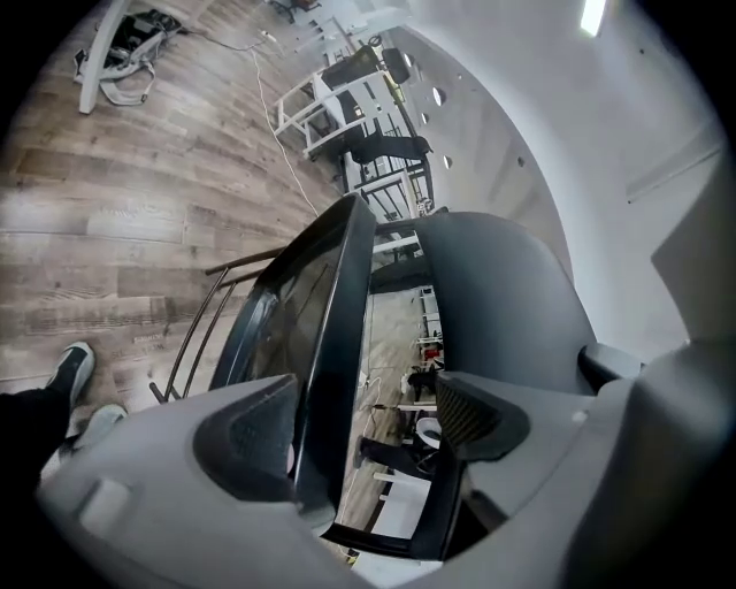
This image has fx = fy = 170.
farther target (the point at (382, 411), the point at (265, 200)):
The point at (382, 411).
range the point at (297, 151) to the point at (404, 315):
3.348 m.
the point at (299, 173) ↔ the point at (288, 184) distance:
0.234 m.
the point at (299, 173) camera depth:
1.186 m.
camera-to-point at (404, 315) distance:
3.671 m.
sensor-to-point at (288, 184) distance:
1.056 m.
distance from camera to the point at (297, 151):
1.171 m.
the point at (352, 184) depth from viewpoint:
1.934 m.
